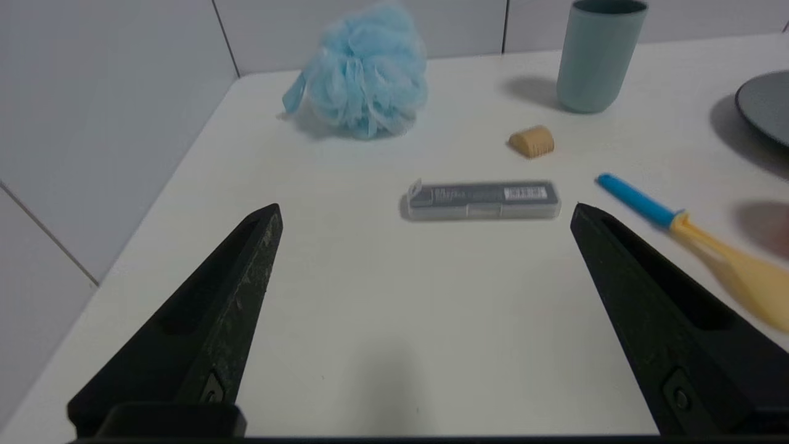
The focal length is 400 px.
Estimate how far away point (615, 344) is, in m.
0.24
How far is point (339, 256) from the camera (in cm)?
31.6
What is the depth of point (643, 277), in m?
0.09
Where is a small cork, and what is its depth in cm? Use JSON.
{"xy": [530, 140], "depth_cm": 38.3}
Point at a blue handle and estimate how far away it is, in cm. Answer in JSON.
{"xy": [629, 195], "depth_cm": 32.7}
